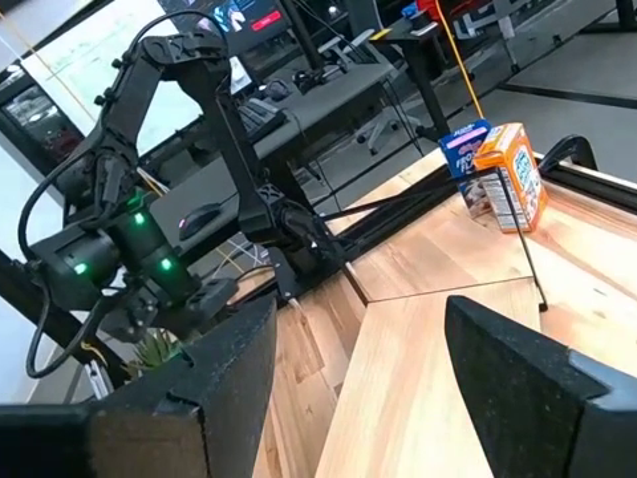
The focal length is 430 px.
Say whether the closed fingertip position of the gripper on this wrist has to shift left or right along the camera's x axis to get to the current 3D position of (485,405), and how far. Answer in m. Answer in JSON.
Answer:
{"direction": "right", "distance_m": 0.021}

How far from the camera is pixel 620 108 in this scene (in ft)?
7.207

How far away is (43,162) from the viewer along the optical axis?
3263 mm

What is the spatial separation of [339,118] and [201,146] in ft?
7.880

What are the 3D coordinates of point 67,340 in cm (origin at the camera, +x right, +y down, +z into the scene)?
(-38.7, 15.6, 66.5)

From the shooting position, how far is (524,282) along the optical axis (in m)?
0.443

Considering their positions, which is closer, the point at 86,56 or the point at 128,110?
the point at 128,110

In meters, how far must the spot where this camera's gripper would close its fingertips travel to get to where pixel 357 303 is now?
0.529

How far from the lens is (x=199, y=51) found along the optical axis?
23.01 inches

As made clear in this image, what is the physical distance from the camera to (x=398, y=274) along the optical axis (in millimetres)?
633

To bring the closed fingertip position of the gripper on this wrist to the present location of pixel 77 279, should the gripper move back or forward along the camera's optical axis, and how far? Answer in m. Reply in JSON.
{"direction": "forward", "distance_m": 0.306}

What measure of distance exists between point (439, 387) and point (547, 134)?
2.402 meters

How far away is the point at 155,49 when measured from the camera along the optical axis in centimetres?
54.3

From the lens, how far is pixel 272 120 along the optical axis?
107.7 centimetres

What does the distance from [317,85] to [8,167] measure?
110.34 inches

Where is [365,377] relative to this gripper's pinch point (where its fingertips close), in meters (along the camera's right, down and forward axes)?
(0.037, 0.128, 0.345)

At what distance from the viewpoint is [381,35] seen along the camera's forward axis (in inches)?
106.46

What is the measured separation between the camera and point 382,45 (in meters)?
2.722

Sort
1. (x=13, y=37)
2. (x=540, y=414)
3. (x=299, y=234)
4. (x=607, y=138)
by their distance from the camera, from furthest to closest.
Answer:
(x=13, y=37)
(x=607, y=138)
(x=299, y=234)
(x=540, y=414)

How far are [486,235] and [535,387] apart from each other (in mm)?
568

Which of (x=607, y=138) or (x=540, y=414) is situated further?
(x=607, y=138)

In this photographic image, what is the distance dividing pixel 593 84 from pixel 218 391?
10.201 feet

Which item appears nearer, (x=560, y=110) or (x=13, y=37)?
(x=560, y=110)

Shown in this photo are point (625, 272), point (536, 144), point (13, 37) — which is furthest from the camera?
point (13, 37)

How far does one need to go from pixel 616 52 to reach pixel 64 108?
374.2 cm

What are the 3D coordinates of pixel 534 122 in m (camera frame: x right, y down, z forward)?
(1.288, -0.693, 2.534)

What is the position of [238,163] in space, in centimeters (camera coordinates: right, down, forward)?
(-11.8, -11.0, 63.7)
